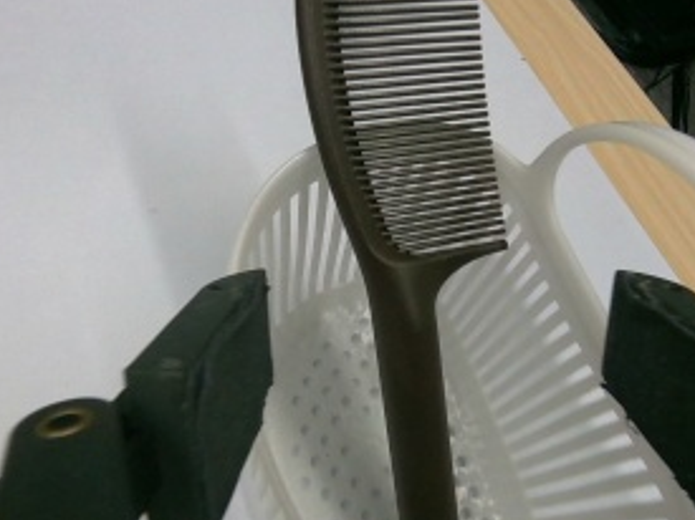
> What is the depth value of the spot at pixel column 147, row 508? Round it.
0.07 metres.
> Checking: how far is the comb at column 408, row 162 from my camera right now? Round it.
0.08 metres.
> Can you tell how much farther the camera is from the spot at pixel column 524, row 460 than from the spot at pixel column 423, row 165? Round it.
0.11 metres.
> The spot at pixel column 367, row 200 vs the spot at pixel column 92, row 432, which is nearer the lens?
The spot at pixel column 92, row 432.
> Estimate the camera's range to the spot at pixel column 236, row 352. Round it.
0.08 metres.
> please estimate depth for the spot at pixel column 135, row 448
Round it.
0.07 metres.
